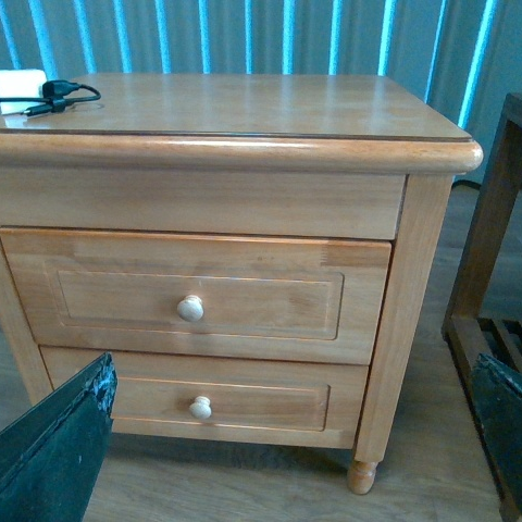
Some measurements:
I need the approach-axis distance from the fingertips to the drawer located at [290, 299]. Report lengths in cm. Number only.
27.7
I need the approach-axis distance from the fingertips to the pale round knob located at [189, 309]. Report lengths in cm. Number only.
26.9
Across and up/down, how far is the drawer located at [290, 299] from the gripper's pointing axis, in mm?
31 right / 172 down
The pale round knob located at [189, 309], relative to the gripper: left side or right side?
left
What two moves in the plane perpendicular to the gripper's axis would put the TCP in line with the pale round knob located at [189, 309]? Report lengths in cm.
6.8 left / 17.8 down
